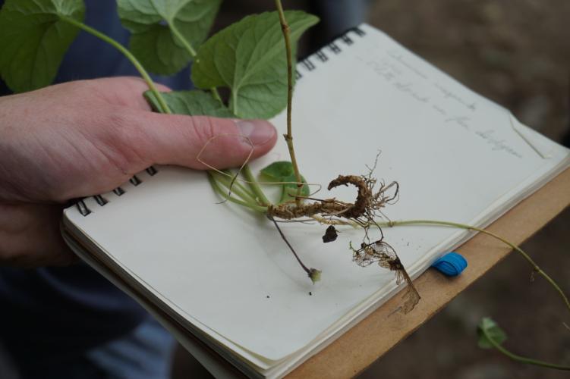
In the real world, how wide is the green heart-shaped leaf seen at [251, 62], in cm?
5.5 cm
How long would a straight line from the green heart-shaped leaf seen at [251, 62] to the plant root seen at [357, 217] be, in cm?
9.6 cm
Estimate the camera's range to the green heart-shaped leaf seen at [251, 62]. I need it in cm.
40.6 cm
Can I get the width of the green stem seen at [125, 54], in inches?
0.1 in
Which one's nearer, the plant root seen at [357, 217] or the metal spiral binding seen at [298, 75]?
The plant root
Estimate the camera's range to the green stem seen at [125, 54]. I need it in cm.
40.8 cm
